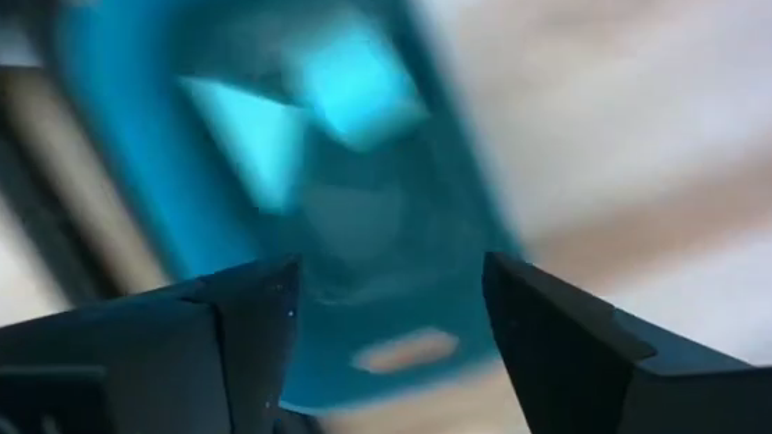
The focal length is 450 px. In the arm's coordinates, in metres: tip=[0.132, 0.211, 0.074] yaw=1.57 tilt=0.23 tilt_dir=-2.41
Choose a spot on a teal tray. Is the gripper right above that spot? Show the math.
Teal tray: at (322, 191)
Going straight down, the gripper lands at: (408, 204)
Offset right in the picture ≈ -0.037 m
Offset up in the picture ≈ 0.005 m
Picture right, in the arm's axes = (cos(yaw), sin(yaw)) = (cos(1.57), sin(1.57)) = (0.001, 1.000)
Picture up, in the arm's axes = (-sin(yaw), cos(yaw)) = (-1.000, 0.001)
Move = offset right × picture right + offset up × picture up = -0.037 × (0.001, 1.000) + 0.005 × (-1.000, 0.001) = (-0.005, -0.037) m
New position = tip + move = (0.132, 0.211) + (-0.005, -0.037) = (0.127, 0.174) m
Distance to move = √((-0.005)² + (-0.037)²) = 0.037 m
Lined up (within 0.02 m)? 0.037 ≥ 0.02, so no
